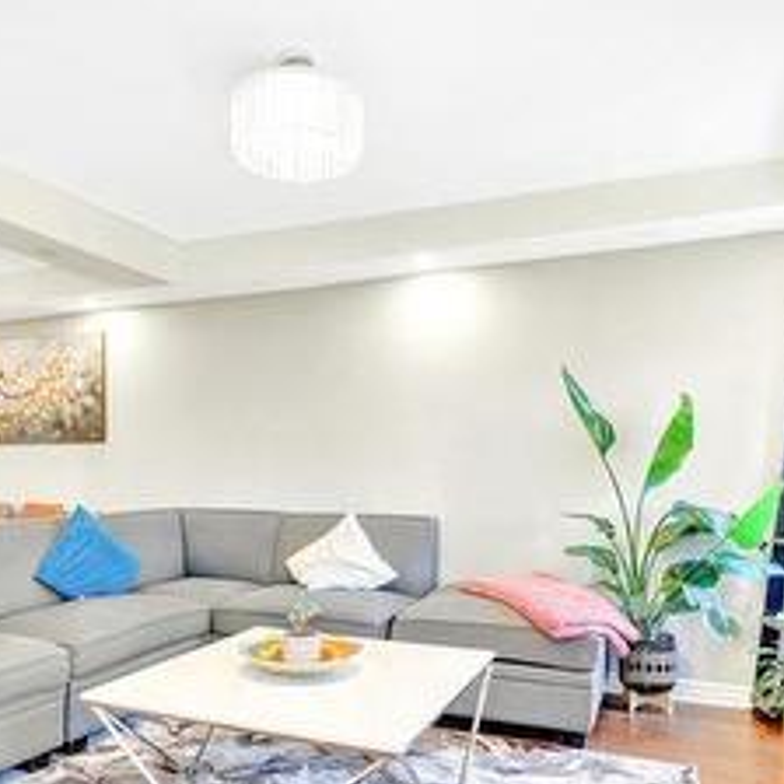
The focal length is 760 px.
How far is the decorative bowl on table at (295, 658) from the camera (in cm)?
237.1
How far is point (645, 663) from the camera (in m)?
3.44
